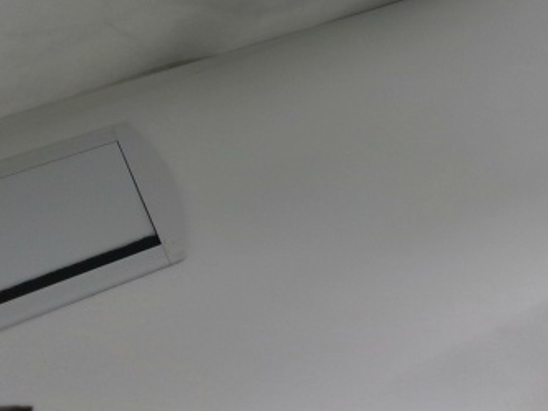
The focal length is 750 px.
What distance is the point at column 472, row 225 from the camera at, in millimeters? It's about 440 mm away.
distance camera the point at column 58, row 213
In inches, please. Its depth is about 18.9 in.
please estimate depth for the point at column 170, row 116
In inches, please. Its depth is about 20.5 in.
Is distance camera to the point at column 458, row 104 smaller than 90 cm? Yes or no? yes
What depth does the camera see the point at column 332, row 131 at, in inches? Maybe 19.6 in.
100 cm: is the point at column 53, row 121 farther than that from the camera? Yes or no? no
